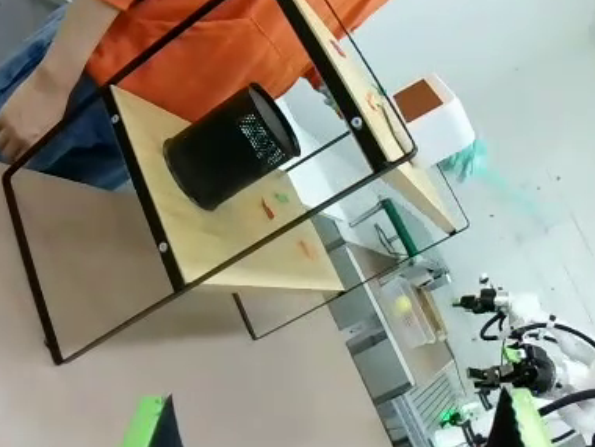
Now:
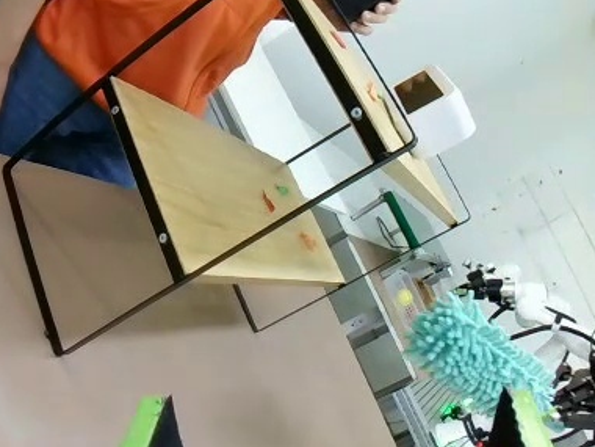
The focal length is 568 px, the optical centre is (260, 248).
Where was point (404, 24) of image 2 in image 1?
[400, 26]
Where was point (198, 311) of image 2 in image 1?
[197, 320]
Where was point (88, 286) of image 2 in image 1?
[88, 294]
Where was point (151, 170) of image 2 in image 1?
[151, 179]
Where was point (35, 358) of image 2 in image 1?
[34, 366]
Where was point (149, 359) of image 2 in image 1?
[149, 367]
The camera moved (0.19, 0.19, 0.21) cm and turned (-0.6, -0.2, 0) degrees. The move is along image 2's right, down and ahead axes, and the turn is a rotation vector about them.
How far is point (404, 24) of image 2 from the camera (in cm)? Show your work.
Match in image 1: (400, 26)
Lens distortion: too large to triangulate
Depth: about 236.0 cm
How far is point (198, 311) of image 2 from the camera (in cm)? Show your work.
Match in image 1: (197, 320)
Lens distortion: small
With the camera's turn undone = (197, 320) rotated by (0.6, 0.2, 0) degrees = (199, 314)
Disparity in y = 314 - 311 = 3 px, too small to triangulate
Depth: about 77.8 cm
